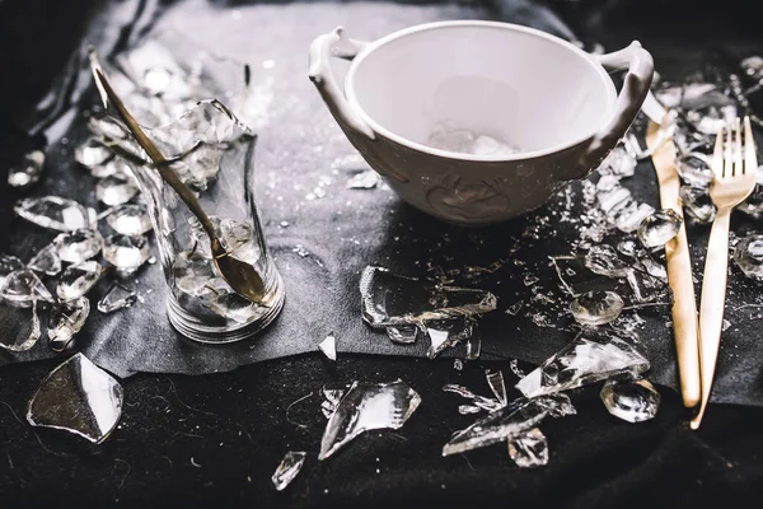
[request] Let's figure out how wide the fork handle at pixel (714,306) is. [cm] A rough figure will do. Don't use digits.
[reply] one centimetre
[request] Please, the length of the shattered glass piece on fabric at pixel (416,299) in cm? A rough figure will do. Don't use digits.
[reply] five centimetres
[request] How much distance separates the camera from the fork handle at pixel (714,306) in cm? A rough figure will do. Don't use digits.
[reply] forty-three centimetres
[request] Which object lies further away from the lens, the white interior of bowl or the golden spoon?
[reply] the white interior of bowl
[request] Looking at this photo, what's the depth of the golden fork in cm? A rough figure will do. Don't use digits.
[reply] forty-five centimetres
